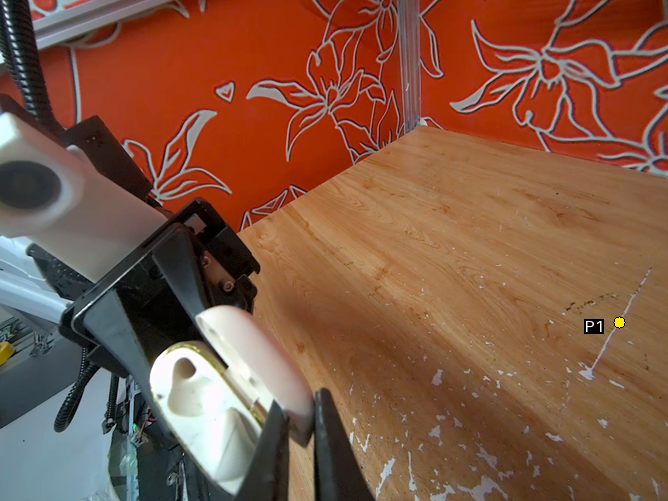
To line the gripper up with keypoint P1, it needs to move 35.3 cm to the right.
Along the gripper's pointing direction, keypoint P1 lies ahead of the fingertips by 17.5 cm.
